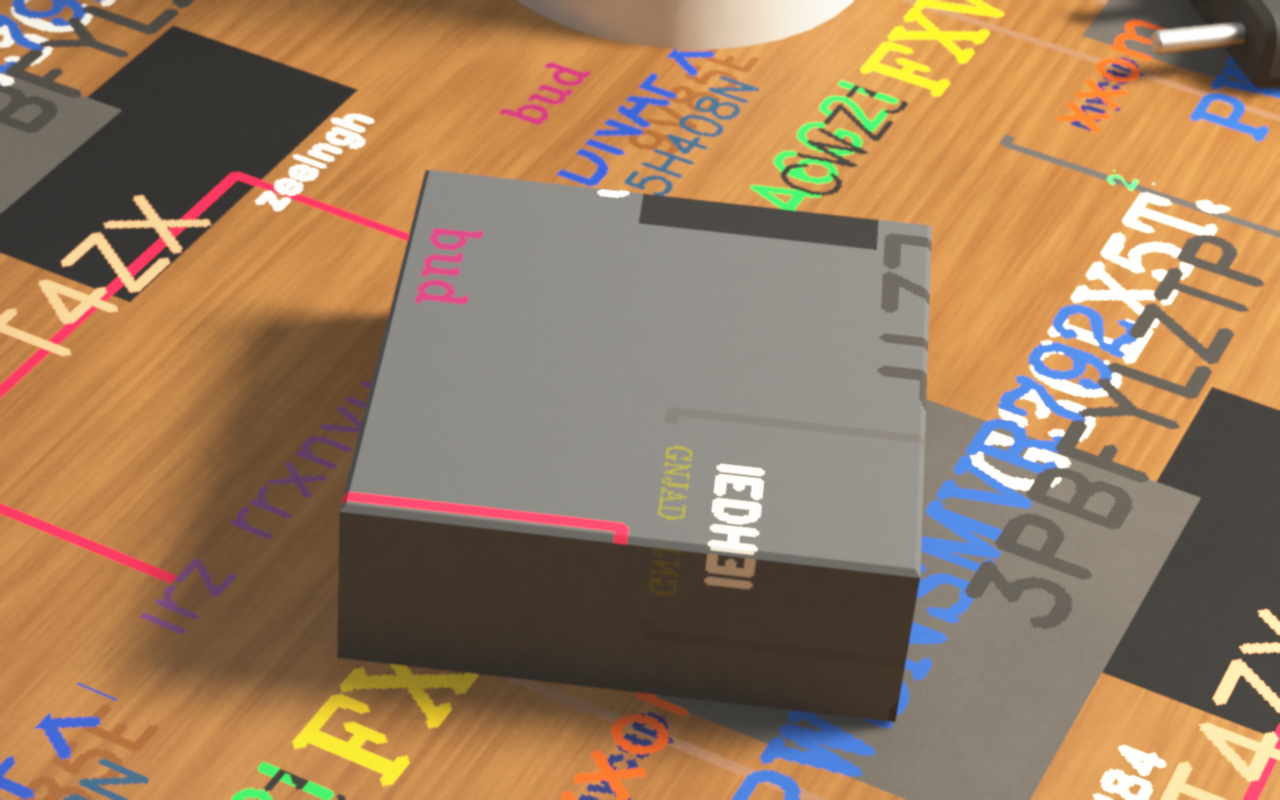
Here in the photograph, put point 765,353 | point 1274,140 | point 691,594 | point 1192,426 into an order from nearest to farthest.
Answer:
point 691,594
point 765,353
point 1192,426
point 1274,140

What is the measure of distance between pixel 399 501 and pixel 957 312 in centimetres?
12.5

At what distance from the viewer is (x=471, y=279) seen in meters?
0.47

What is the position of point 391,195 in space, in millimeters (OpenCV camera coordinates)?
(-41, -34, 530)

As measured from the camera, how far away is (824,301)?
1.536ft

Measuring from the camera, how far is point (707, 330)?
1.512 feet

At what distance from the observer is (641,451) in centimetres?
43.9

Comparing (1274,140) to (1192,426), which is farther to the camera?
(1274,140)

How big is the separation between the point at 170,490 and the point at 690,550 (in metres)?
0.09

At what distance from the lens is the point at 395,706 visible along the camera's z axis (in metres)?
0.44

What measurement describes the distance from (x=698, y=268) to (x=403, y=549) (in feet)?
0.23

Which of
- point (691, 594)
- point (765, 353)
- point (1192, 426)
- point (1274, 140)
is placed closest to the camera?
point (691, 594)

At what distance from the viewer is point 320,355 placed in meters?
0.50

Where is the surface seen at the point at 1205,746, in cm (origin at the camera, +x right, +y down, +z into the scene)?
(7.9, 4.8, 44.3)

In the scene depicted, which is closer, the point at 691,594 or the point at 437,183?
the point at 691,594

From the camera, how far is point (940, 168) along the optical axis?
1.796 ft

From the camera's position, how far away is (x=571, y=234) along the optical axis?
1.564 feet

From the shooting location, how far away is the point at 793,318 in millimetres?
465

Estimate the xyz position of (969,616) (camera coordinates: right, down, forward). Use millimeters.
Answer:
(48, 31, 460)

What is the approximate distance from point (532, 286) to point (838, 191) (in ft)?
0.30

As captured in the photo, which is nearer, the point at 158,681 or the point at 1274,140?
the point at 158,681

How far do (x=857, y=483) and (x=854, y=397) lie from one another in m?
0.02

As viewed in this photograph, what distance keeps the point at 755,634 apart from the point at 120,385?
114 mm
